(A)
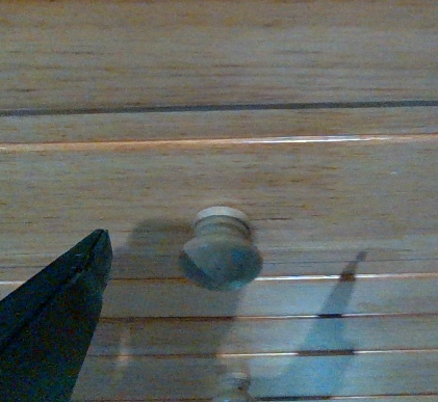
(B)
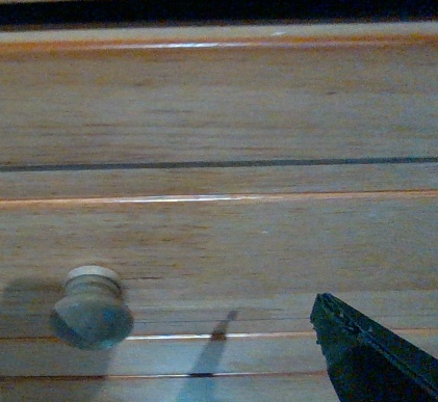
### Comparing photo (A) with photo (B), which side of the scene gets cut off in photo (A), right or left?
right

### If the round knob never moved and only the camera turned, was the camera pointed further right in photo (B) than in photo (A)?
yes

